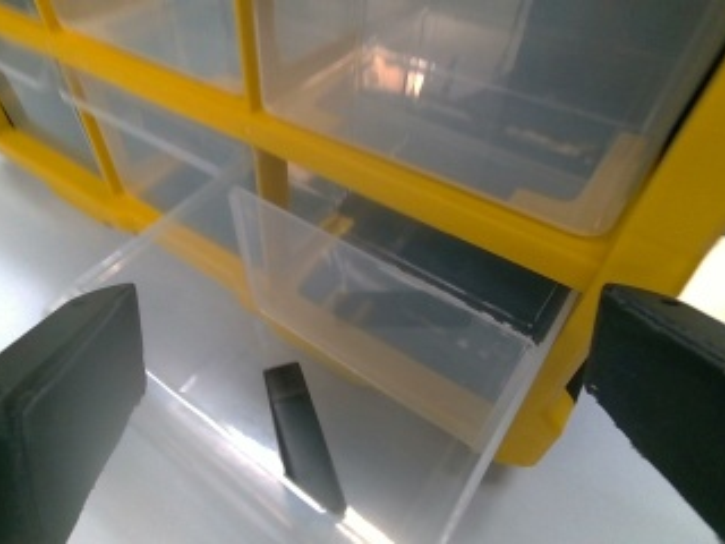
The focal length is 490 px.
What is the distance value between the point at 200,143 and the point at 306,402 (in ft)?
0.36

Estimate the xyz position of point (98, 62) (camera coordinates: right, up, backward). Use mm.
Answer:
(-111, 88, -197)

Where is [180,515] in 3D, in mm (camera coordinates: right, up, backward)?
(-73, -97, -190)

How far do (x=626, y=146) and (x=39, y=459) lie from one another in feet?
0.41

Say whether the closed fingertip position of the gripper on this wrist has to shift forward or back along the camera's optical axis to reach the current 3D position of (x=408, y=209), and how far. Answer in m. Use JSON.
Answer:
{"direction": "forward", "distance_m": 0.041}

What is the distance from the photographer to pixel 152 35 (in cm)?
18.1

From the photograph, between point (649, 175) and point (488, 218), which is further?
point (488, 218)

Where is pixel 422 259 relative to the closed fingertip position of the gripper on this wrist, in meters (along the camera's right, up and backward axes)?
(0.021, 0.011, -0.056)

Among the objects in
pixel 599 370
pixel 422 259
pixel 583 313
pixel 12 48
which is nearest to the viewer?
pixel 599 370

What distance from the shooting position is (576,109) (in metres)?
0.12

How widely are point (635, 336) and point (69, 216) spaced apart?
318 mm

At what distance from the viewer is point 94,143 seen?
9.82 inches

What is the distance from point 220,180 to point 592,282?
122mm

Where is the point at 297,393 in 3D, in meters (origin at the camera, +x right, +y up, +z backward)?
(-0.026, -0.048, -0.195)

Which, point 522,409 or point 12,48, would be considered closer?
point 522,409

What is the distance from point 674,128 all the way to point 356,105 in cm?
8.0

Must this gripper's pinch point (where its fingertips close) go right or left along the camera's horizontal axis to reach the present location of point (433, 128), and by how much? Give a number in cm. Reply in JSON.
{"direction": "right", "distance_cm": 2.0}

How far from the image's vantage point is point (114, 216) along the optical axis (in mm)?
274

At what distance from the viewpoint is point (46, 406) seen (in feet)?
0.19

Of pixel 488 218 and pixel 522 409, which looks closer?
pixel 488 218

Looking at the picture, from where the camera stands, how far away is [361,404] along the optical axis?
0.23 m

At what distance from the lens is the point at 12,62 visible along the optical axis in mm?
231

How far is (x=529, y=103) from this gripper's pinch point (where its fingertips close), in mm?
62

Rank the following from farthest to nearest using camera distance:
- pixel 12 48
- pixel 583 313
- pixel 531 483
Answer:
1. pixel 12 48
2. pixel 531 483
3. pixel 583 313

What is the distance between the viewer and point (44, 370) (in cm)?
6.1

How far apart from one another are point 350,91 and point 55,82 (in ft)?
0.53

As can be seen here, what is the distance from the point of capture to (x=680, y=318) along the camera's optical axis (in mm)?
82
